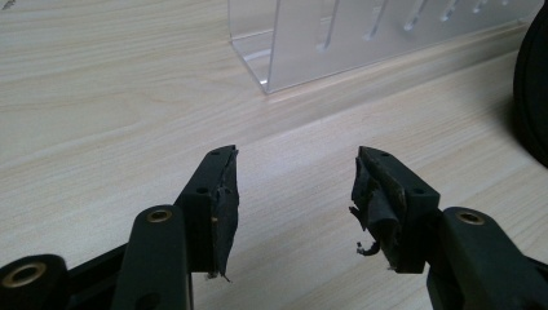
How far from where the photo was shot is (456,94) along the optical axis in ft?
0.710

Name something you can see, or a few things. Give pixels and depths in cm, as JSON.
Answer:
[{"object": "rack", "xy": [323, 39], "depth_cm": 17.9}]

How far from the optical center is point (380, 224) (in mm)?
78

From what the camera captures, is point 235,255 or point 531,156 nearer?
point 235,255

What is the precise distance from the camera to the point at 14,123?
161 mm

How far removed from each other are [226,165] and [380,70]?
0.180 m

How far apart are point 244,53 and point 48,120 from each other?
0.135m

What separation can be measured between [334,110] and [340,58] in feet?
0.126

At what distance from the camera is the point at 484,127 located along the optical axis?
20.0 centimetres

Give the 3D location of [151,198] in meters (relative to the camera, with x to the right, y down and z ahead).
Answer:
(-0.063, 0.022, 0.145)

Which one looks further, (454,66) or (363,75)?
(454,66)

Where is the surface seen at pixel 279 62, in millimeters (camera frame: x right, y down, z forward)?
(3, -57, 173)

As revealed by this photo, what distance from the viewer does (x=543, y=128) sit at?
0.610 feet

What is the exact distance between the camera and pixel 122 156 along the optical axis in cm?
15.6

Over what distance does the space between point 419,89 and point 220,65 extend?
15.3 cm

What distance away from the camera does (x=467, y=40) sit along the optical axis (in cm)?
26.1

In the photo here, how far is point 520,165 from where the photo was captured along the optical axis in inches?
7.25

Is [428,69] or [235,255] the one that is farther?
[428,69]
